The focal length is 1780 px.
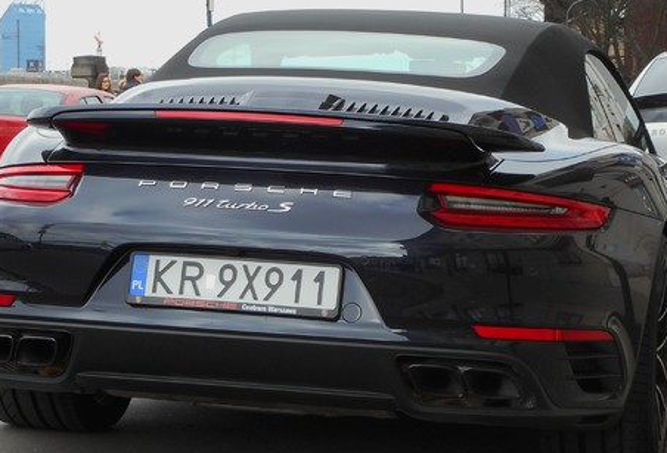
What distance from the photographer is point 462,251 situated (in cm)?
460

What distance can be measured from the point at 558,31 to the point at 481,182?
4.99 feet

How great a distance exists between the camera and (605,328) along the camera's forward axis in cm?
476

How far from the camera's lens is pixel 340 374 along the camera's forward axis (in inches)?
182

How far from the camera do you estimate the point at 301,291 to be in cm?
464

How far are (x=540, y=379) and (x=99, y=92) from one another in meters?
20.3

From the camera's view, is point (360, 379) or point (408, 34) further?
point (408, 34)

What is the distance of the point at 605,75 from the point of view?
640 cm

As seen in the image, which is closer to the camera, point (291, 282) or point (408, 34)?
point (291, 282)

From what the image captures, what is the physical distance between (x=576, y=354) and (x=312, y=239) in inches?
30.0

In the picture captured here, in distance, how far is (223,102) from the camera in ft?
16.2

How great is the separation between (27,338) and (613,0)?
233 feet

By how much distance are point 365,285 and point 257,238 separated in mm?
308

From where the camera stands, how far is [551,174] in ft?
15.4

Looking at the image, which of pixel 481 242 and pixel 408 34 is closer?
pixel 481 242

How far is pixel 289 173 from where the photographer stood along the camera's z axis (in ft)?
15.4

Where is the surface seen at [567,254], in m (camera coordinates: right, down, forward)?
(0.61, 0.07, 4.67)

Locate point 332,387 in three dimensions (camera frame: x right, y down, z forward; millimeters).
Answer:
(-2, 419, 4651)

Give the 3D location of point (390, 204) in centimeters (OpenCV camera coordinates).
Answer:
(15, -6, 464)

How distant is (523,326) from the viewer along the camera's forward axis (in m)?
4.62

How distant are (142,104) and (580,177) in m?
1.22
